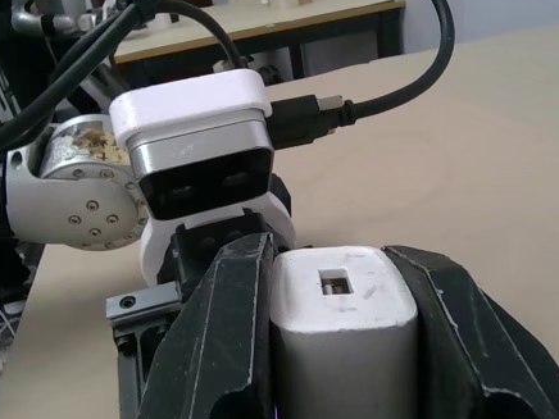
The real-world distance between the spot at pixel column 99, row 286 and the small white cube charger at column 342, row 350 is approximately 0.270 m.
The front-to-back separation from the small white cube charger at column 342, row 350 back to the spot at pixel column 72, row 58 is 0.098 m.
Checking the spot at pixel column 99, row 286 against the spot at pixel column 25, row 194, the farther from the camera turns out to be the spot at pixel column 99, row 286.
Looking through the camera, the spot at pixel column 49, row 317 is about 0.294 m away.
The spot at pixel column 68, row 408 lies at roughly 0.225 m from the camera.
